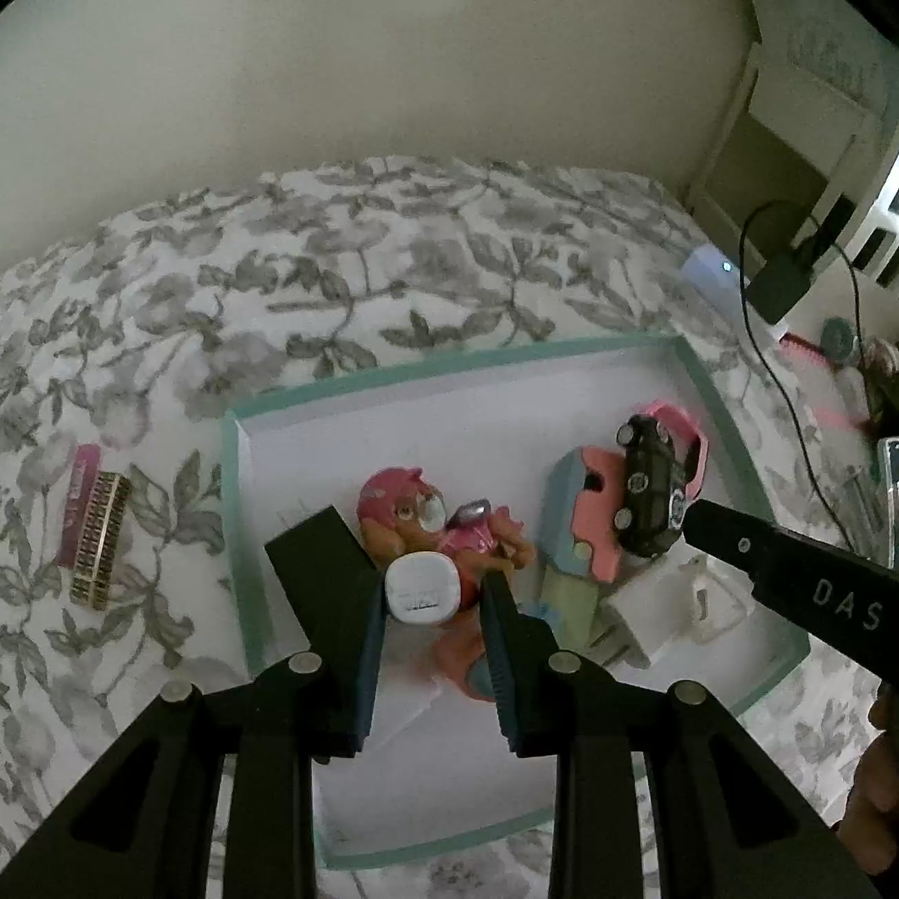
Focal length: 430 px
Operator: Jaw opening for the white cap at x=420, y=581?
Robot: 0.8 in.
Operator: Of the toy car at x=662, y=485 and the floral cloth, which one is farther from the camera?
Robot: The floral cloth.
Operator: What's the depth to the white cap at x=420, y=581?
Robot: 4.4 in.
